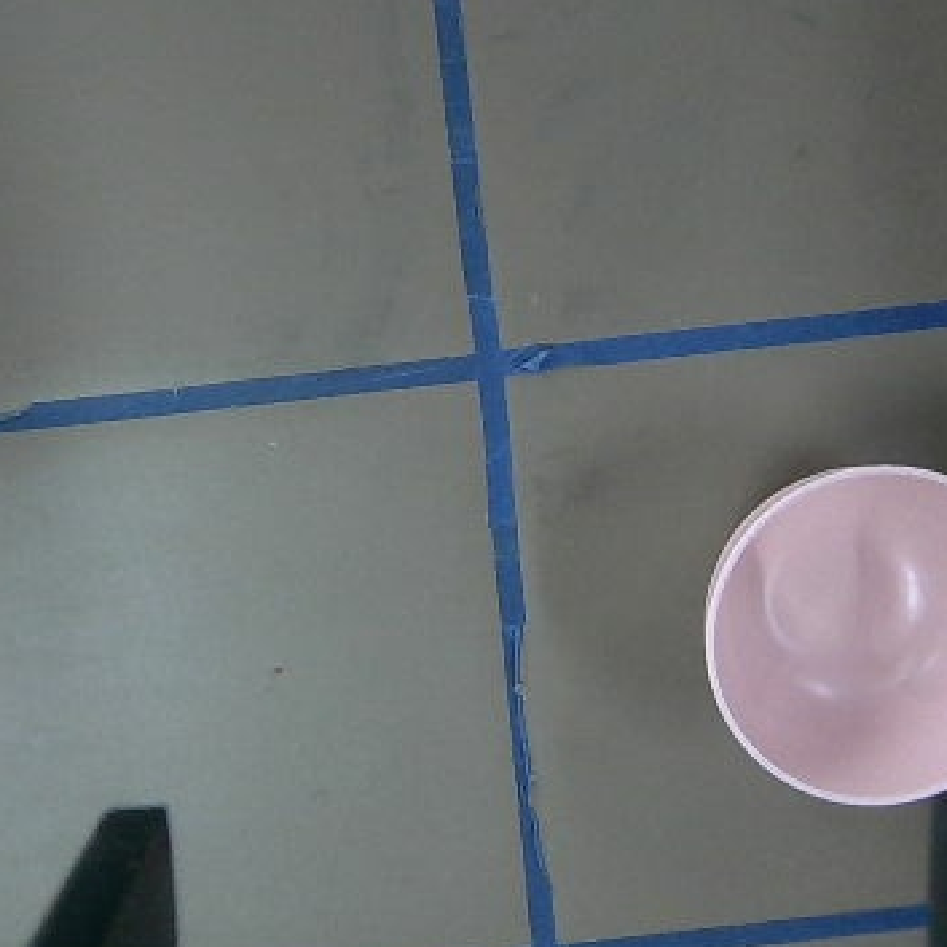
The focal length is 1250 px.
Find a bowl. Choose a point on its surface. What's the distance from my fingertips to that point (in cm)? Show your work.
Where the fingertips would meet: pixel (543, 831), depth ~ 16.0 cm
Bowl: pixel (878, 599), depth ~ 46.7 cm
Ahead = object depth - fingertip depth = 46.7 - 16.0 = 30.7 cm
Right of the fingertips ~ 14.9 cm
Down from the fingertips ~ 2.3 cm
Straight-line distance = sqrt(ahead**2 + right**2 + down**2) = sqrt(30.7**2 + 14.9**2 + 2.3**2) = 34.2 cm
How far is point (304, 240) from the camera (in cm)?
45.4
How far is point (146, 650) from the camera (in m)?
0.47
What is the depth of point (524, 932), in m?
0.49
